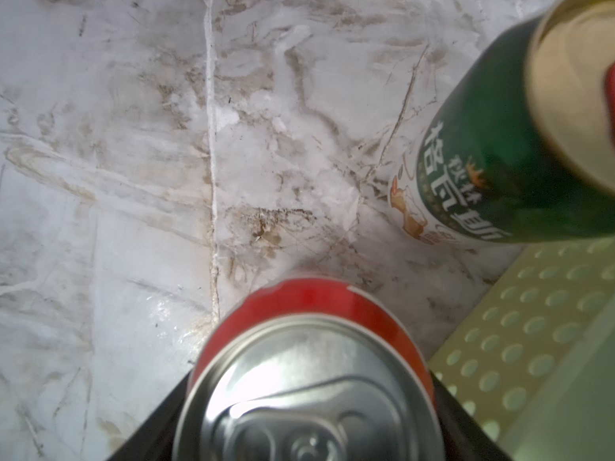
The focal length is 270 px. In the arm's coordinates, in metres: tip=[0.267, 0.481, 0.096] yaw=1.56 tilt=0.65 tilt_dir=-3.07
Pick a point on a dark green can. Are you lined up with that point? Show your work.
Dark green can: pixel (499, 176)
Where the gripper would land if lowered straight down: (319, 333)
Error right in the image ≈ 0.054 m
Error up in the image ≈ 0.059 m
Image right, in the arm's axes = (cos(yaw), sin(yaw)) = (cos(1.56), sin(1.56)) = (0.011, 1.000)
Image up, in the arm's axes = (-sin(yaw), cos(yaw)) = (-1.000, 0.011)
Move = error right × image right + error up × image up = 0.054 × (0.011, 1.000) + 0.059 × (-1.000, 0.011) = (-0.058, 0.055) m
Target = tip + move = (0.267, 0.481) + (-0.058, 0.055) = (0.209, 0.536) m
Distance to move = √((-0.058)² + 0.055²) = 0.080 m
Lined up (within 0.02 m)? 0.080 ≥ 0.02, so no
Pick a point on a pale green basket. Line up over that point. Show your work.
Pale green basket: pixel (565, 364)
Where the gripper would land if lowered straight down: (319, 333)
Error right in the image ≈ 0.081 m
Error up in the image ≈ 0.007 m (as if seen from straight overhead; perspective puts the point's pixel below the landing spot)
Image right, in the arm's axes = (cos(yaw), sin(yaw)) = (cos(1.56), sin(1.56)) = (0.011, 1.000)
Image up, in the arm's axes = (-sin(yaw), cos(yaw)) = (-1.000, 0.011)
Move = error right × image right + error up × image up = 0.081 × (0.011, 1.000) + 0.007 × (-1.000, 0.011) = (-0.006, 0.081) m
Target = tip + move = (0.267, 0.481) + (-0.006, 0.081) = (0.261, 0.562) m
Distance to move = √((-0.006)² + 0.081²) = 0.081 m
Lined up before the move (within 0.02 m)? 0.081 ≥ 0.02, so no
